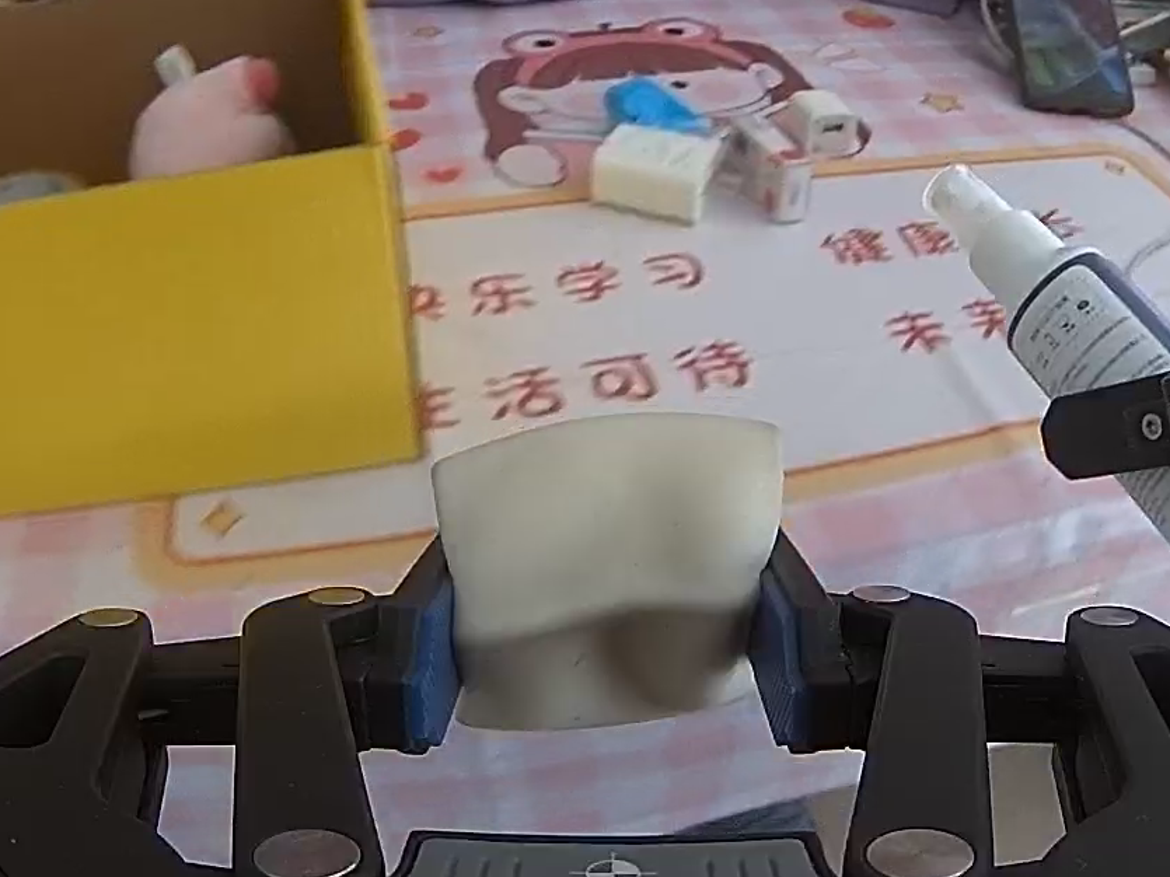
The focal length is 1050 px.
Imagine a barrier running down the left edge of the frame. Which would be nearer to it sideways, the small white block near (641, 168) or the pink plush toy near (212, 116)?
1) the pink plush toy 2) the small white block
1
If the arm on the image's left takes whichever of the two is further left, which does it take, the pink plush toy or the small white block near (641, 168)?
1) the small white block 2) the pink plush toy
2
Is a left pan the correct fix for the yellow box near (119, 338) being off-centre?
1) no 2) yes
2
